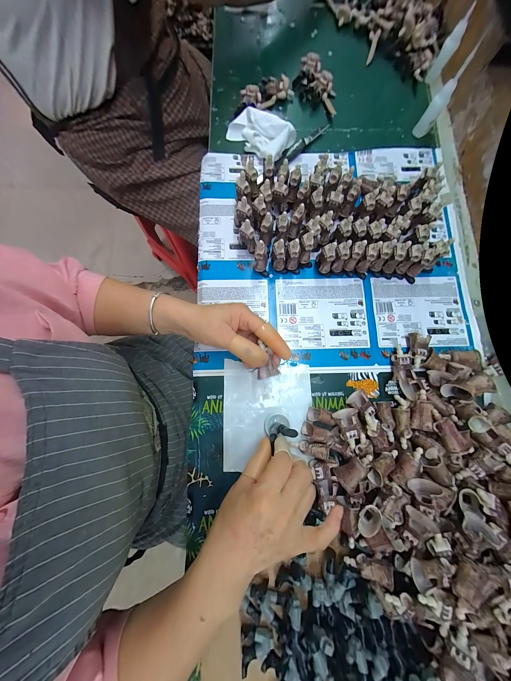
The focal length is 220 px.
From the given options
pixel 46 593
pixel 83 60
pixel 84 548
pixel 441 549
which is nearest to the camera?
pixel 46 593

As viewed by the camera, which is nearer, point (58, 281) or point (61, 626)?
point (61, 626)

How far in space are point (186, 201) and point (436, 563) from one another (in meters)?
0.739

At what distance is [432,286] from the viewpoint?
335mm

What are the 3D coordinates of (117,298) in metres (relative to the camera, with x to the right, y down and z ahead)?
(-0.186, -0.056, 0.293)

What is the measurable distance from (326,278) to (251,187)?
178 millimetres

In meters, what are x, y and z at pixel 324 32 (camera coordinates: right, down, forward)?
(0.134, -0.595, 0.420)

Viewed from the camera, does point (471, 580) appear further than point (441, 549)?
No

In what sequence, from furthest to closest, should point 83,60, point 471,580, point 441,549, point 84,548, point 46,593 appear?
point 83,60
point 441,549
point 471,580
point 84,548
point 46,593

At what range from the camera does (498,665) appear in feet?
0.677

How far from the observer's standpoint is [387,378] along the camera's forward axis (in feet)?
1.021

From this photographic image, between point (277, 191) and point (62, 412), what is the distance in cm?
35.7

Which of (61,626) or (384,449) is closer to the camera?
(61,626)

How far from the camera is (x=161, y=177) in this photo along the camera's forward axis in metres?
0.503

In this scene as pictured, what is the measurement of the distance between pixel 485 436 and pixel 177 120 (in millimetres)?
799

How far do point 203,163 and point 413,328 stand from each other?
1.401 feet

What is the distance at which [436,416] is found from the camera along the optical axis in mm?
265

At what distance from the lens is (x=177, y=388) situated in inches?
14.90

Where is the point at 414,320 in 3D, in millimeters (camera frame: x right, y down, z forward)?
(239, -30, 325)

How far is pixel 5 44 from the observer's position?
0.364 meters

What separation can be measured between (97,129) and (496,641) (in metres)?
0.964

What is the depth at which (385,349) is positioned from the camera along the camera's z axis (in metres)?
0.318

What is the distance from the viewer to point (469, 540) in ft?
0.730
